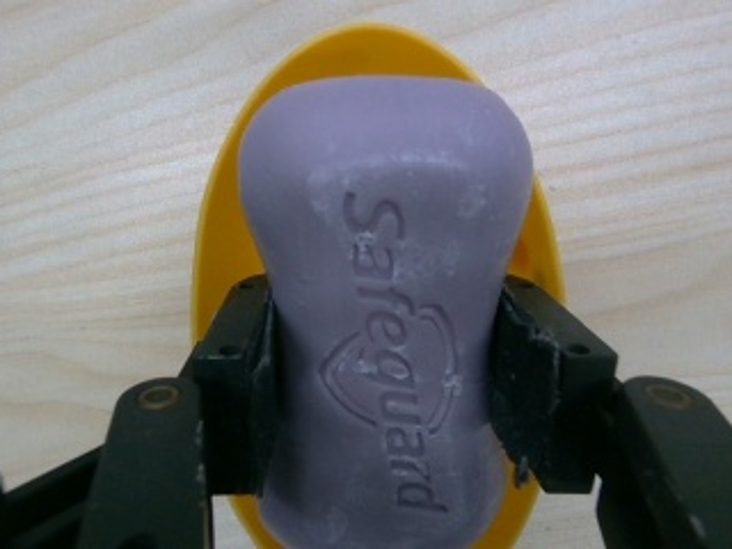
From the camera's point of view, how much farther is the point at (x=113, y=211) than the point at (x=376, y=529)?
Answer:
roughly 76 millimetres
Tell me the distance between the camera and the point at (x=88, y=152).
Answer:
roughly 155 millimetres
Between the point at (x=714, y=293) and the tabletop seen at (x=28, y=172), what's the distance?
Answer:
roughly 223 millimetres
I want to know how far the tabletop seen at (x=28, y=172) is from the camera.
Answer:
roughly 156 millimetres
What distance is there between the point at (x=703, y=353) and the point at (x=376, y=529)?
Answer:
roughly 134 millimetres
